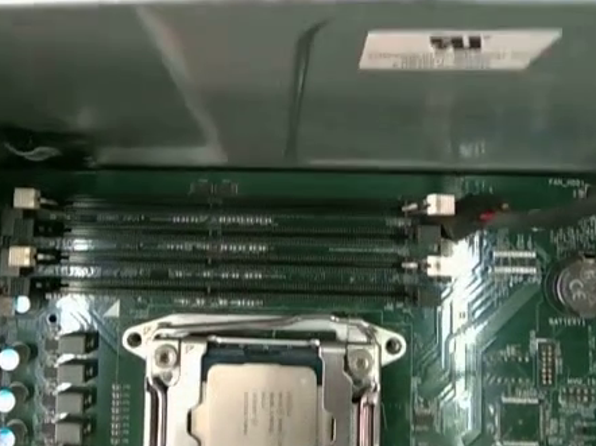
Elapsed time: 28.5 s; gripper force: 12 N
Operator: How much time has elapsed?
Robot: 28.5 seconds have elapsed.
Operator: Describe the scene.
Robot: The photo looks down at the inside of a computer, with a circuit board beside a smooth metal panel bearing a white label. A row of long dark memory slots sits above a processor held in a metal frame. A round battery is on the right and some cylindrical capacitors are on the left.
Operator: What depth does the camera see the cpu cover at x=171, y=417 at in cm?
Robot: 18.6
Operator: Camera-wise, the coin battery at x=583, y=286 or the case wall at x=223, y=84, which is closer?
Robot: case wall
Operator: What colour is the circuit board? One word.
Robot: Green
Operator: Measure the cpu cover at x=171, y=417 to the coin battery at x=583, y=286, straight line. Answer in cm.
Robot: 15.1
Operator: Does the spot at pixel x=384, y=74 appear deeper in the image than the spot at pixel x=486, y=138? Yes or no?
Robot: no
